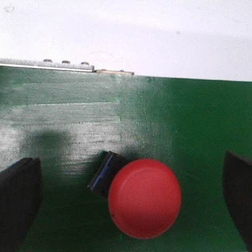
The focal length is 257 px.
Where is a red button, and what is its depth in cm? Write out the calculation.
Location: (145, 198)
Endpoints: (108, 198), (181, 198)
Apparent span = 181 - 108 = 73 px
Real span ~ 4.2 cm
Depth = focal length * real span / apparent span = 257 * 4.2 / 73 = 14.8 cm
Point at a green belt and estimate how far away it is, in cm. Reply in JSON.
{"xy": [184, 116], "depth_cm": 21.9}
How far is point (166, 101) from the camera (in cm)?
21.6
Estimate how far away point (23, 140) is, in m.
0.184
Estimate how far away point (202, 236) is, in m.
0.212
